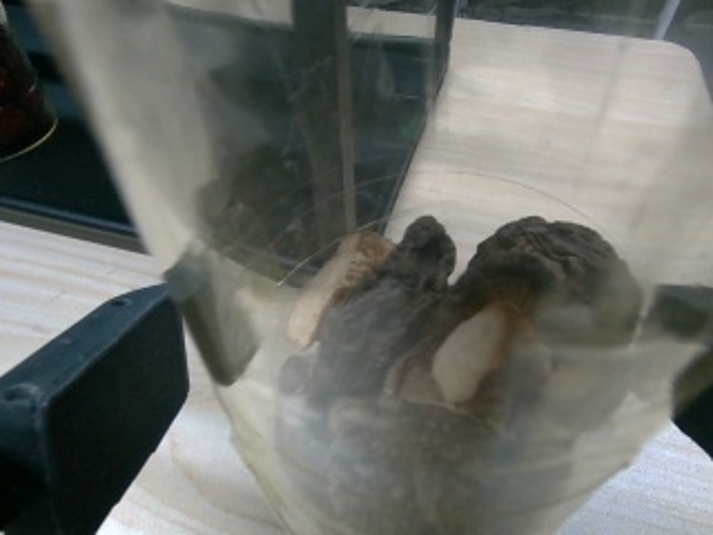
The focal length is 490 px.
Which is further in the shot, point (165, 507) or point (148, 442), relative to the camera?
point (165, 507)

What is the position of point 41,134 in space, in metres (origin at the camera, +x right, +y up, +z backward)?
(-0.150, 0.063, -0.235)

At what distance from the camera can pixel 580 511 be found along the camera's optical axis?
0.389 ft

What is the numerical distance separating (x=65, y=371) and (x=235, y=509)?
0.296 ft

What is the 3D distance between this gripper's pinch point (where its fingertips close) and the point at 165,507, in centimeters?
9.1

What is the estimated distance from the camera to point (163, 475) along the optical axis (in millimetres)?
140

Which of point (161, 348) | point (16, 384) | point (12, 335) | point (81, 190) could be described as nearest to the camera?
point (16, 384)

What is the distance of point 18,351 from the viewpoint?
0.170m

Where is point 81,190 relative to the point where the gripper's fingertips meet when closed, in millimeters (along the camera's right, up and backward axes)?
(-129, 39, -96)

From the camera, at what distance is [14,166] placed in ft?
0.726

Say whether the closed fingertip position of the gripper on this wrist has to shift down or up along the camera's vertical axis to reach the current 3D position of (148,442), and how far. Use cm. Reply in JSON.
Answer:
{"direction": "down", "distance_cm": 2.1}

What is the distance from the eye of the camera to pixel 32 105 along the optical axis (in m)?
0.229

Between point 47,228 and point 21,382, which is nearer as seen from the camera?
point 21,382

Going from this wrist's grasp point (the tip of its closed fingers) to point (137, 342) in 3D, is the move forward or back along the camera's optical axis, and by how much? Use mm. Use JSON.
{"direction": "back", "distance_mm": 39}

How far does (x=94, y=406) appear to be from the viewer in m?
0.064

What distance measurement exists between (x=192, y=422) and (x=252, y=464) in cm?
2.8

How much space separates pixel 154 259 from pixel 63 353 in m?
0.140

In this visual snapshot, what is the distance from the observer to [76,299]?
18.5 centimetres

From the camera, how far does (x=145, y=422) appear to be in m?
0.076

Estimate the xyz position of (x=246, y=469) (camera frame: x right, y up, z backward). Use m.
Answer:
(-0.030, -0.056, -0.134)

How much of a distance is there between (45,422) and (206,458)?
96 millimetres

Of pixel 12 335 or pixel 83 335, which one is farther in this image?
pixel 12 335

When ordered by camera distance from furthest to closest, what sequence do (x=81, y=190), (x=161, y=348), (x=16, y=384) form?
1. (x=81, y=190)
2. (x=161, y=348)
3. (x=16, y=384)

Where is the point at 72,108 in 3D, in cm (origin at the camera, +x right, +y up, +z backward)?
(-14.9, 8.4, -25.8)

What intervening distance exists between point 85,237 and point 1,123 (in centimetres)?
6.8

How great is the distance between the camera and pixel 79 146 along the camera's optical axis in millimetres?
231

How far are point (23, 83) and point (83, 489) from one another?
0.226 meters
